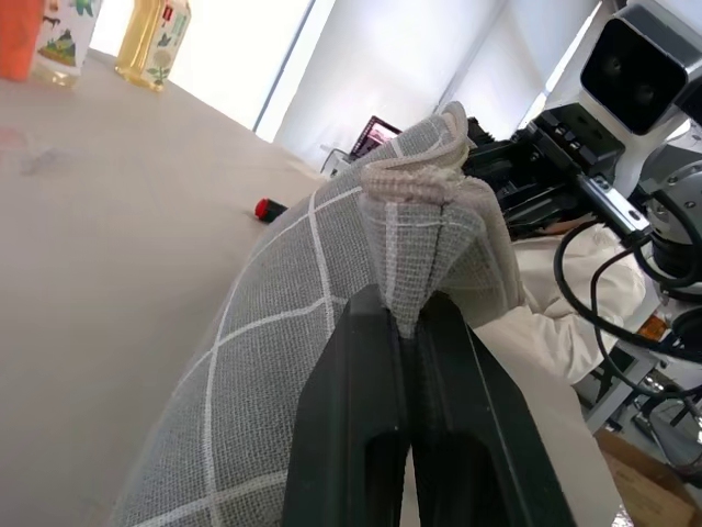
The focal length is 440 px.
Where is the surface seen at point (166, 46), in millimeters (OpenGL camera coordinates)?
(-250, 297, -581)

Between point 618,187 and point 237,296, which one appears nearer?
point 237,296

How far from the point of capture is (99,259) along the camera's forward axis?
18.7 cm

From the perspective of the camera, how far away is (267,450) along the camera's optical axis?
0.280 feet

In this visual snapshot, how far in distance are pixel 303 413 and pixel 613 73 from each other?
196mm

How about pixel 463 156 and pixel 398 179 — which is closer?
pixel 398 179

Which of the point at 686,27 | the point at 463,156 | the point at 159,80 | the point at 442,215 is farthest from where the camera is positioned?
the point at 159,80

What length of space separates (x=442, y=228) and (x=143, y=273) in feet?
0.533

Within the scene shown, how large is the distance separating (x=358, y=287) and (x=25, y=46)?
0.395 meters

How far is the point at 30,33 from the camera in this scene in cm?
34.3

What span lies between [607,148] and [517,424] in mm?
171

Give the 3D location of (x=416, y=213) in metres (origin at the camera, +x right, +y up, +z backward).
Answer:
(0.011, 0.009, -0.073)

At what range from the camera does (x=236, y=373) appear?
104 mm

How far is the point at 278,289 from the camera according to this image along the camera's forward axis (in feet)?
0.412

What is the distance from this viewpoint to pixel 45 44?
374mm

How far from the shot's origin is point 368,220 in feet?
0.258

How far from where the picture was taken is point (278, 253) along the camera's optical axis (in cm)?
14.4

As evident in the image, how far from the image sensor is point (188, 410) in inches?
4.12

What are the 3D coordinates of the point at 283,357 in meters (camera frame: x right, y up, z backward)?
(-0.016, -0.022, -0.103)

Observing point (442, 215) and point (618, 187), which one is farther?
point (618, 187)

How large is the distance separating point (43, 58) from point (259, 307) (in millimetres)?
406

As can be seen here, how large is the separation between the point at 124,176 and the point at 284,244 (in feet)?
0.640

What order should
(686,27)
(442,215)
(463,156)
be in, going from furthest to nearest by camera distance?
(686,27) → (463,156) → (442,215)
